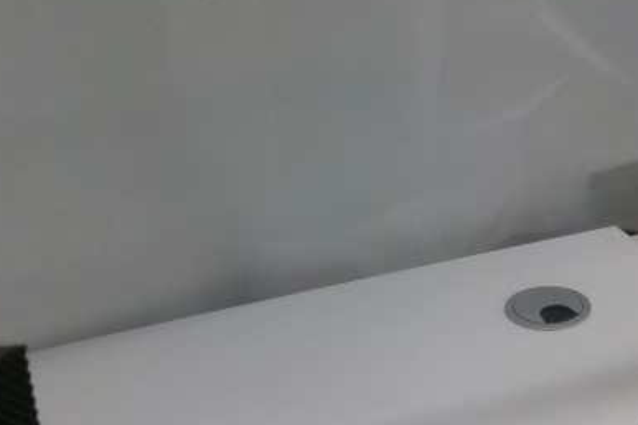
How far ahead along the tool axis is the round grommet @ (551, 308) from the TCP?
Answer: Roughly 368 millimeters.
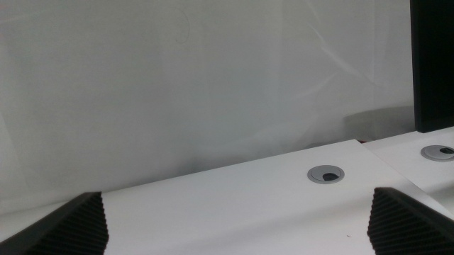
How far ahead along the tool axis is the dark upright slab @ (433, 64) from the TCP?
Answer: Roughly 303 millimeters.
